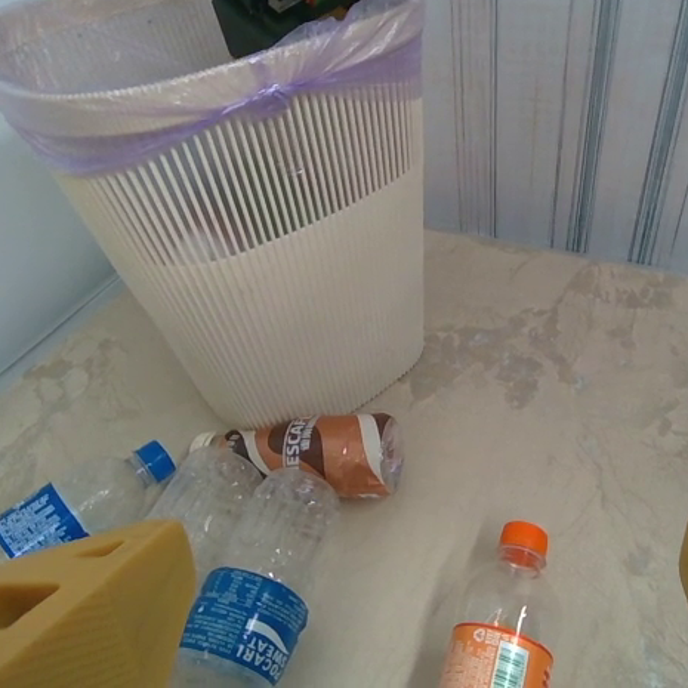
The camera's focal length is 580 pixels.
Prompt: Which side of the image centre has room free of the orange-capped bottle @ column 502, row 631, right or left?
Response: Left.

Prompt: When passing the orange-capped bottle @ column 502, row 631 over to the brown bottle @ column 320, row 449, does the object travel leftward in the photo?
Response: Yes.

